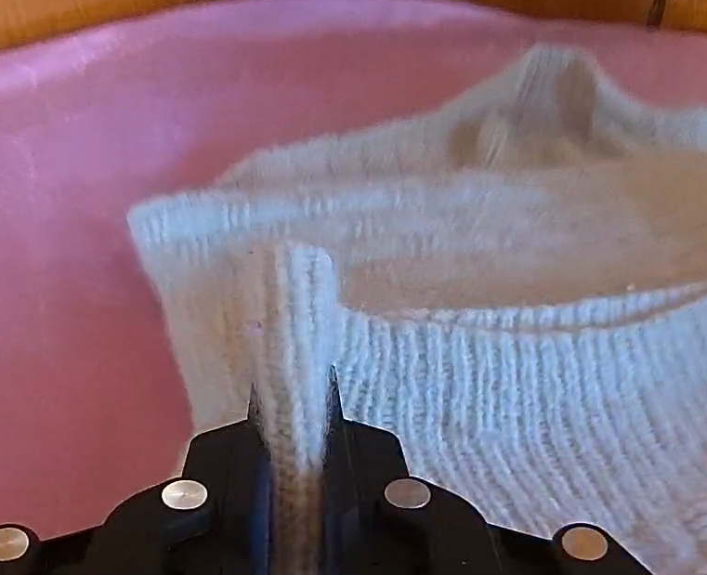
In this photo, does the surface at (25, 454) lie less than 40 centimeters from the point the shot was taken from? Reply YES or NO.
YES.
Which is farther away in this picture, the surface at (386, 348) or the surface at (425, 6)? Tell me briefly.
The surface at (425, 6) sits farther back.
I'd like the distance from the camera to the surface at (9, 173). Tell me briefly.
Around 29.6 centimeters.
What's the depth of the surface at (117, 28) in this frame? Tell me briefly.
43.1 centimeters.
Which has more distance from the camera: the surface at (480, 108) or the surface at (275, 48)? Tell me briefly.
The surface at (275, 48) is further away.
